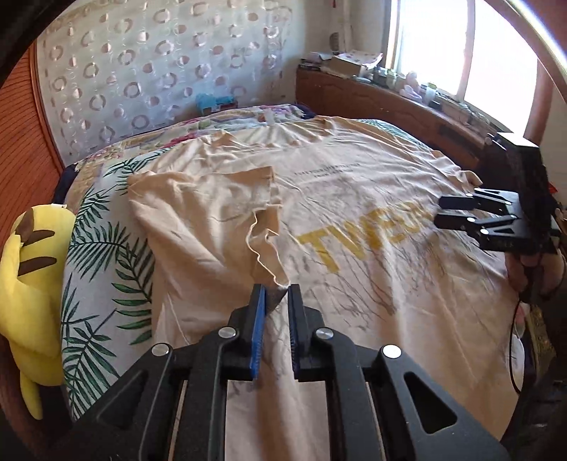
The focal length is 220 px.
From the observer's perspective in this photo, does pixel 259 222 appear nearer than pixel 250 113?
Yes

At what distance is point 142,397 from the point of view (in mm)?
40

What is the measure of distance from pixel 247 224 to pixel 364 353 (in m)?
0.148

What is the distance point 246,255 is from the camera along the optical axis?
0.544ft

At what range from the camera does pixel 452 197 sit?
8.61 inches

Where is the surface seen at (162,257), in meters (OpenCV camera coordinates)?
(-0.093, 0.016, 0.158)

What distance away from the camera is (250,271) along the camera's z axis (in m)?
0.156

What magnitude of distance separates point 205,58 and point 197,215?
6.460ft

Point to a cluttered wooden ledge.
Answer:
(390,102)

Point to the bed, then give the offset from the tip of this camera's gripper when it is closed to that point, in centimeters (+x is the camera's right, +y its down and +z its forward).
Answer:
[102, 255], offset (-18.4, -1.7, 4.5)

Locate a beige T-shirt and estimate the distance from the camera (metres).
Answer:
(355, 198), 0.236 metres

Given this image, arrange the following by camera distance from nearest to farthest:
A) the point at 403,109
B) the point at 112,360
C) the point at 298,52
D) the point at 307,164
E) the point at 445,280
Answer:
the point at 112,360, the point at 445,280, the point at 307,164, the point at 403,109, the point at 298,52

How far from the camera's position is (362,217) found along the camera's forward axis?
0.216 meters

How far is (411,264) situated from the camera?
0.586 ft

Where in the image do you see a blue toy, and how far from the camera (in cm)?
(213, 101), 156.4 cm

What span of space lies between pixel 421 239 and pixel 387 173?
0.409ft

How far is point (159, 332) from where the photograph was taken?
12.4 cm

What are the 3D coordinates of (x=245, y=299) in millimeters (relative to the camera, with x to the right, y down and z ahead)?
(-23, 41, 143)

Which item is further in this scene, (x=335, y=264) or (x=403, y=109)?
(x=403, y=109)

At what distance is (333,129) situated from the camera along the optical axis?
36.6 cm

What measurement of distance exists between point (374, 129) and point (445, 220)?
0.271 m

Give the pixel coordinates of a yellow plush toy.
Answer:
(28, 269)
